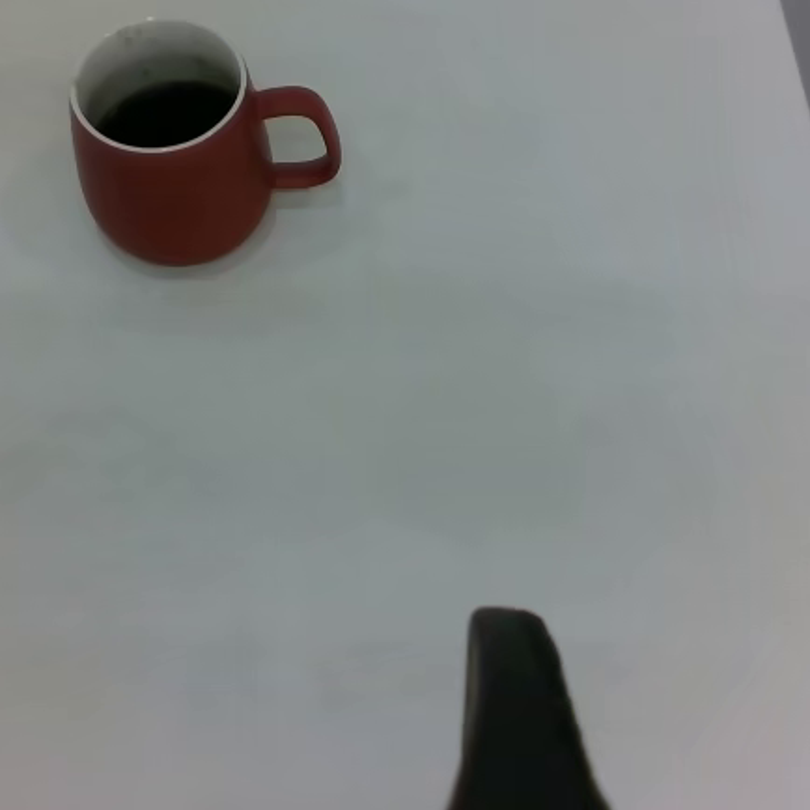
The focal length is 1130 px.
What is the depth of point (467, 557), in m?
0.499
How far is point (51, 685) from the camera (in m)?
0.475
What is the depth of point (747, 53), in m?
0.641
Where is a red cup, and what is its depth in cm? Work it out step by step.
Location: (174, 159)
Endpoints: (116, 33), (256, 226)
Size in pixels = √((256 - 116)² + (226 - 33)²) = 238 px
Actual size ≈ 11.3 cm
Depth = focal length × actual size / size in pixels = 1130 × 11.3 / 238 = 53.7 cm
